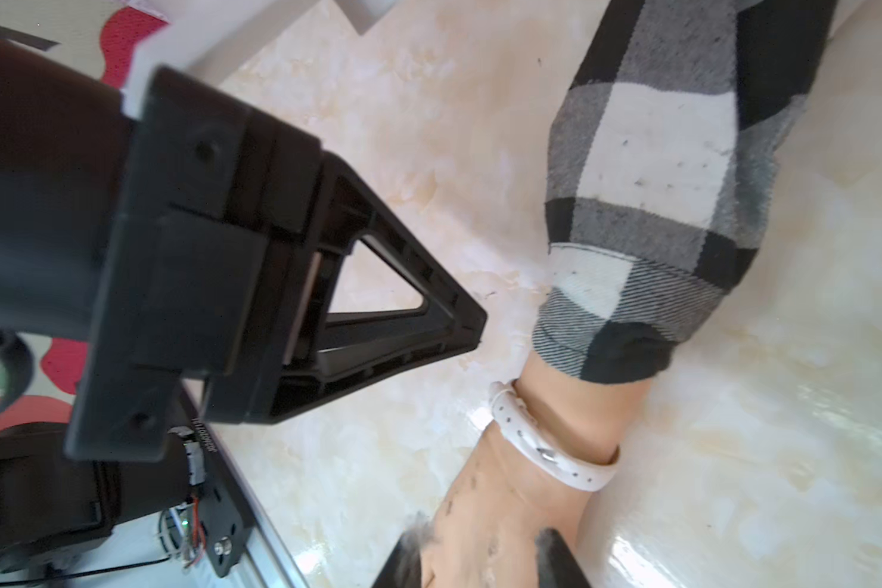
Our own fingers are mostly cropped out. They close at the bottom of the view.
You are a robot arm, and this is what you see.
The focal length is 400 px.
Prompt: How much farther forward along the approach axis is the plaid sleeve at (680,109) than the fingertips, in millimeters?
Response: Looks like 71 mm.

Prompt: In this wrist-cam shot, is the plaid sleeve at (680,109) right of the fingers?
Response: Yes

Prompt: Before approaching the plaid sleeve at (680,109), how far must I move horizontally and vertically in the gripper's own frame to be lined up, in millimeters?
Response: It's 61 mm right and 90 mm up in the gripper's frame.

